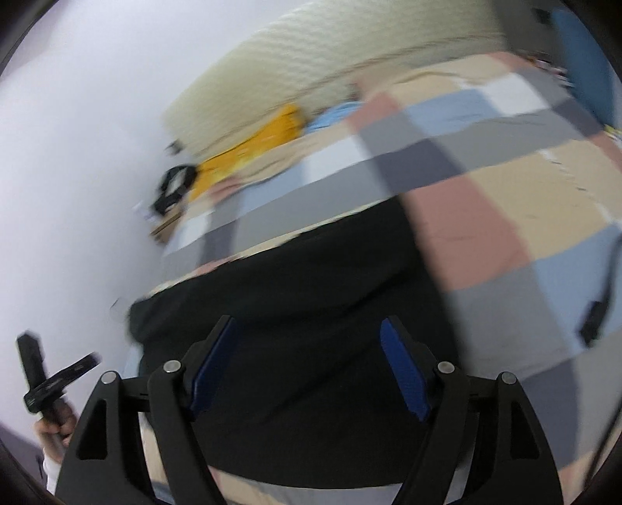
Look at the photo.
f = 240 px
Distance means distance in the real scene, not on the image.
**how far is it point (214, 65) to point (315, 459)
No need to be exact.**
135 centimetres

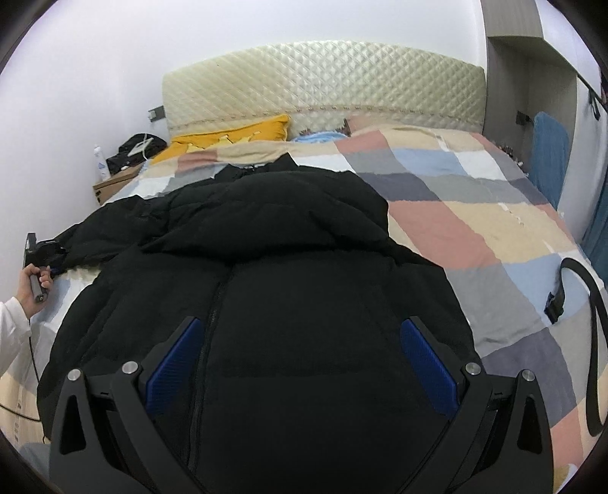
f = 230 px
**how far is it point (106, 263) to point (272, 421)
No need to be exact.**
45 centimetres

